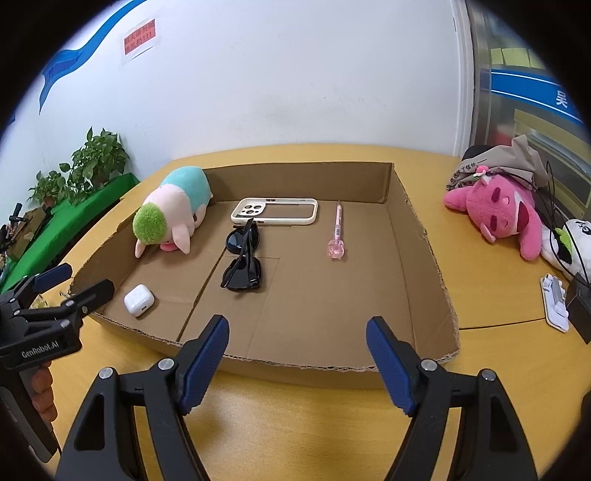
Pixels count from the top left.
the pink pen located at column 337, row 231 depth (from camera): 32.0cm.
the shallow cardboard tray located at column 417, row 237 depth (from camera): 21.8cm.
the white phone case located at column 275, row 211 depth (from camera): 39.3cm.
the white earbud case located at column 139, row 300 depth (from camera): 23.4cm.
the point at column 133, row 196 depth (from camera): 61.5cm.
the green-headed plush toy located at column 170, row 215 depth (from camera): 28.9cm.
